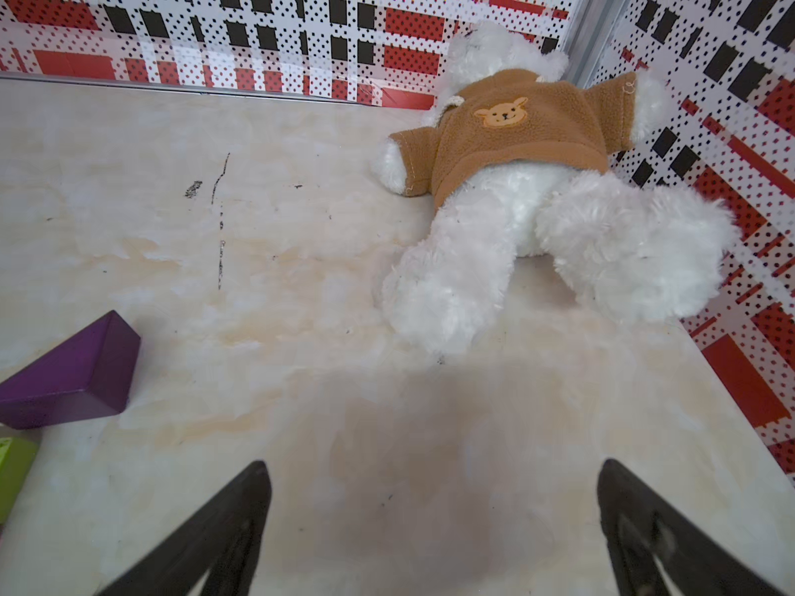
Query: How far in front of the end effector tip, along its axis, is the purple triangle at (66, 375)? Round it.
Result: 5 cm or so.
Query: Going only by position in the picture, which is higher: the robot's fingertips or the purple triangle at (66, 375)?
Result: In the picture, the purple triangle at (66, 375) appears higher than the robot's fingertips.
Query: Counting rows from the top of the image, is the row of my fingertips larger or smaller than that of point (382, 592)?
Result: The row number is smaller for the fingertips.
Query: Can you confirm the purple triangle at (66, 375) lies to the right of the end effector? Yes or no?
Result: no
